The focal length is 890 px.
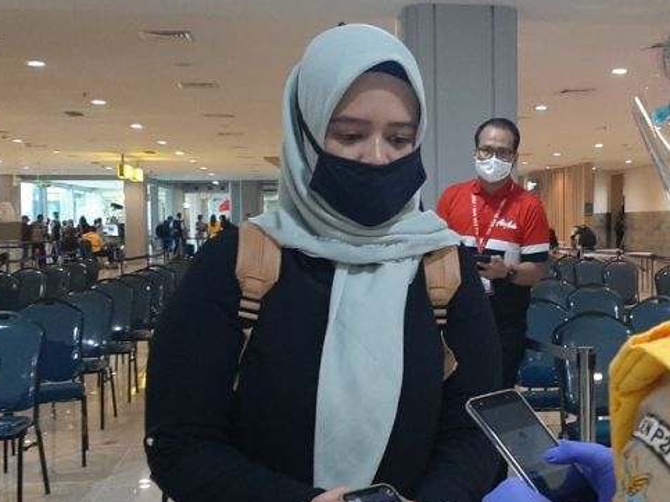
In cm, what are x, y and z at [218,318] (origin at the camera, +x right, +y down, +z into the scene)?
(-17, 10, 134)

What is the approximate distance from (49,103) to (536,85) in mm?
7318

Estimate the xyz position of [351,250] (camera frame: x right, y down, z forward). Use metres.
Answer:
(0.03, 0.00, 1.40)

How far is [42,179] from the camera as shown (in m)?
39.9

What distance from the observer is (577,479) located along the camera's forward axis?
111 cm

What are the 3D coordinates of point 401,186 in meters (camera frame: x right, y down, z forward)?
(0.11, -0.10, 1.44)

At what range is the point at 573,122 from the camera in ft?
52.9

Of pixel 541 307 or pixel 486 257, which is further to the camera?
pixel 541 307

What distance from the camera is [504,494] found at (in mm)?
1090

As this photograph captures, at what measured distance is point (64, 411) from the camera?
7471 mm

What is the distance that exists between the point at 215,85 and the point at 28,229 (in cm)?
1516

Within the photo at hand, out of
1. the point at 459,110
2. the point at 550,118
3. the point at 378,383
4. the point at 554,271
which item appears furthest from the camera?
the point at 550,118

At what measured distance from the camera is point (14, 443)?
5509 mm

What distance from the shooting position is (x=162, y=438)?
1.35 meters

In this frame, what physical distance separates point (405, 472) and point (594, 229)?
30.4 m

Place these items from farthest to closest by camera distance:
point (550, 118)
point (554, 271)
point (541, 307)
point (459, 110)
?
point (550, 118), point (554, 271), point (459, 110), point (541, 307)

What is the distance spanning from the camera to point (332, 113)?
1398 mm

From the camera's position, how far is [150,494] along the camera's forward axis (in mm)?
5097

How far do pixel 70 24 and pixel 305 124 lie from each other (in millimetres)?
7646

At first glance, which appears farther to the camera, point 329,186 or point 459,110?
point 459,110

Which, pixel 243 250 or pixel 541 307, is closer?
pixel 243 250

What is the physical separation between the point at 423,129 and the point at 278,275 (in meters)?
0.37

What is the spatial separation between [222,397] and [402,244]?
0.37m
